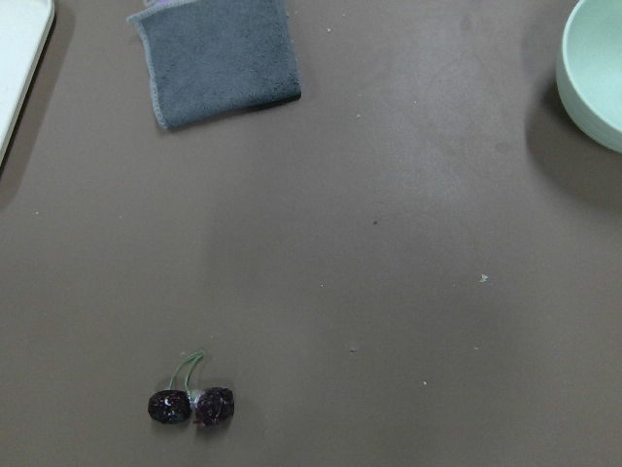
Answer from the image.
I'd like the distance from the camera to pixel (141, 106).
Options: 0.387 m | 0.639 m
0.387 m
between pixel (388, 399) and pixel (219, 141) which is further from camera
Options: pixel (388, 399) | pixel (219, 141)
pixel (219, 141)
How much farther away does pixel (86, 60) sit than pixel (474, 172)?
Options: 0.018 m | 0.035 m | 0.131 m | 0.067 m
0.067 m
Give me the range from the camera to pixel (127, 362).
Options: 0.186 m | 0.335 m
0.335 m
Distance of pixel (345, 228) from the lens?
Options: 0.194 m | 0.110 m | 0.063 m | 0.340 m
0.340 m
